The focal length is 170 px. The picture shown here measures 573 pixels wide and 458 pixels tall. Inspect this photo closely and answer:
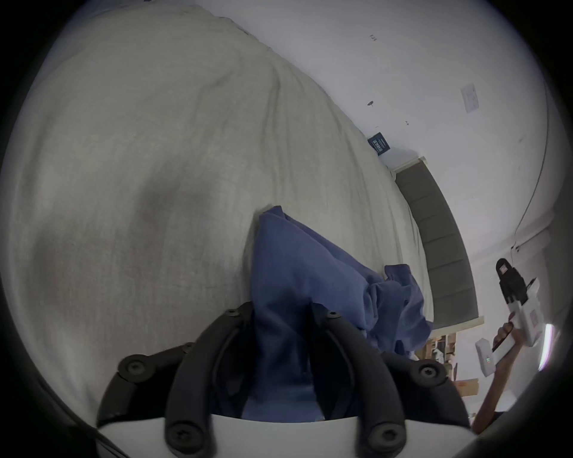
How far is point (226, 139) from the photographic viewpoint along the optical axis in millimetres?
141

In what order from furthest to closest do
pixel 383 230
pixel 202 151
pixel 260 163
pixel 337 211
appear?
pixel 383 230
pixel 337 211
pixel 260 163
pixel 202 151

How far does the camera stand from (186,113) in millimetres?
117

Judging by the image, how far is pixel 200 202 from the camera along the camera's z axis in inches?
4.27

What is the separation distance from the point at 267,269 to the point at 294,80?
0.548m

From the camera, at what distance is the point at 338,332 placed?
2.84 inches

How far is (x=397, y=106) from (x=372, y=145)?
14.05 inches

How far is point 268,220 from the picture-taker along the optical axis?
124 millimetres

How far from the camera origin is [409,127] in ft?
2.753

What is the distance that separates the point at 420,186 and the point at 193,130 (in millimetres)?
1288

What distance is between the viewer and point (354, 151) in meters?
0.462

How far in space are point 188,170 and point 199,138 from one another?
3.9 cm

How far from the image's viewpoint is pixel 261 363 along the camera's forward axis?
0.083 meters

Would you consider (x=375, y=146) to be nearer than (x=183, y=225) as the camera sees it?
No

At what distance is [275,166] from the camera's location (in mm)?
176

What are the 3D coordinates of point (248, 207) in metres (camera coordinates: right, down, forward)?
(-0.031, -0.018, 0.136)

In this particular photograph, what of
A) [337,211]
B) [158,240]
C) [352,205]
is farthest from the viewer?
[352,205]

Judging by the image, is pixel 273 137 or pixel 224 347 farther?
pixel 273 137

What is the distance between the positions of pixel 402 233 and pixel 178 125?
0.703 m

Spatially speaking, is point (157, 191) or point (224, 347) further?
point (157, 191)

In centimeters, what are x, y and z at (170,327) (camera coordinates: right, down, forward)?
(-6.5, 5.5, 7.0)

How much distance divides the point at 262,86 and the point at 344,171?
22.8 cm

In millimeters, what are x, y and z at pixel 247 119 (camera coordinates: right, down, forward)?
(-47, -132, 171)
